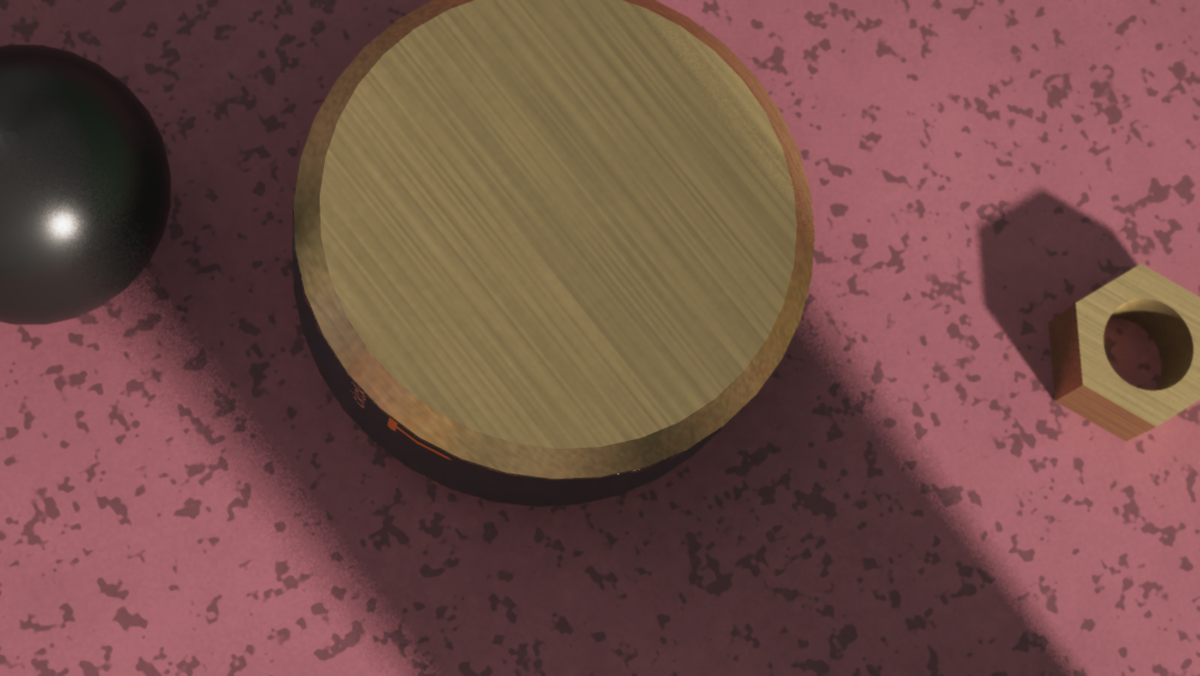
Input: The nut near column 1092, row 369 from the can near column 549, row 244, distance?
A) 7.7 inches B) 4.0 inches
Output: B)
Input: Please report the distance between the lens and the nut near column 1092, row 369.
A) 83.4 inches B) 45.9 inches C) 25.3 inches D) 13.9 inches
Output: D)
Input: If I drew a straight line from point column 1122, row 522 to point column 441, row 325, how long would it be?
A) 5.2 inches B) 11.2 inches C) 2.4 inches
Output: A)
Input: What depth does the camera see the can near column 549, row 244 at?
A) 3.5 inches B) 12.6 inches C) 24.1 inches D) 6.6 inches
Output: B)
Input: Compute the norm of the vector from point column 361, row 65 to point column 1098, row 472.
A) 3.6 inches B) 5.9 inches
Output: B)
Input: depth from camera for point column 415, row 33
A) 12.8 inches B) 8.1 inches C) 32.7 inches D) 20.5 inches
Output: A)
